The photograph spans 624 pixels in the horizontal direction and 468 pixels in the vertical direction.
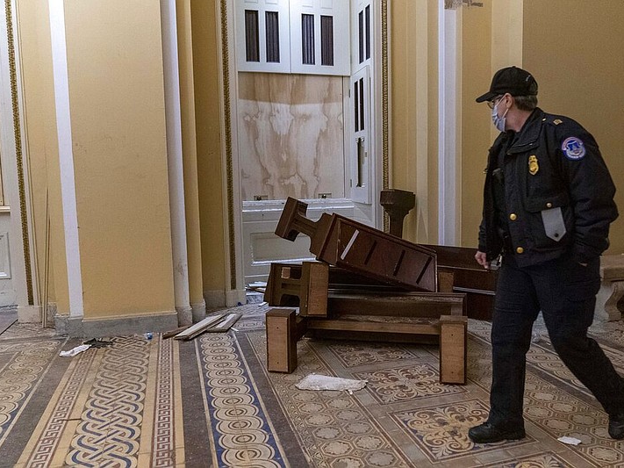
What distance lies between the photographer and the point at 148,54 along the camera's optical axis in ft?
13.0

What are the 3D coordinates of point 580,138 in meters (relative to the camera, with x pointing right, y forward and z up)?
(1.03, 1.97, 0.37)

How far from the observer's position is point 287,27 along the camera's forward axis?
5.88 meters

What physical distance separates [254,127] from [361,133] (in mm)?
1254

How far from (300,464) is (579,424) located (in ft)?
4.38

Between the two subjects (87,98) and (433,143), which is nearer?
(87,98)

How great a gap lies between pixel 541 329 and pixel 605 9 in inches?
113

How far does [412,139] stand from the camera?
5.42m

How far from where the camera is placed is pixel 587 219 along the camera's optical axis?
1926 mm

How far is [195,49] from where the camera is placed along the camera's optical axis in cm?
472

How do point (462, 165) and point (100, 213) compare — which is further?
point (462, 165)

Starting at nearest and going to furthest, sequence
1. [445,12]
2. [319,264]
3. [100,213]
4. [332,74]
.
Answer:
[319,264]
[100,213]
[445,12]
[332,74]

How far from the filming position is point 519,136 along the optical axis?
2.12 meters

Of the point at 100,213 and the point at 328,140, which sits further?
the point at 328,140

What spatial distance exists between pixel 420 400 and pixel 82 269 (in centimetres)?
271

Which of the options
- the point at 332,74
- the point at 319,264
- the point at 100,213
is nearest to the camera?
the point at 319,264

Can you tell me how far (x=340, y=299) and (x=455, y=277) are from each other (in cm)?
136

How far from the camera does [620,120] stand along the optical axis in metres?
4.68

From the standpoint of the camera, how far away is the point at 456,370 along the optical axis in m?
2.88

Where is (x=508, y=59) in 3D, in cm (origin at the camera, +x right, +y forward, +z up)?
(172, 449, 153)

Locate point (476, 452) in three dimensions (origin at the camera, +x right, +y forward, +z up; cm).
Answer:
(69, 217, -92)

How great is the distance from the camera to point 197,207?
14.3 ft

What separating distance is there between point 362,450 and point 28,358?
8.41 feet
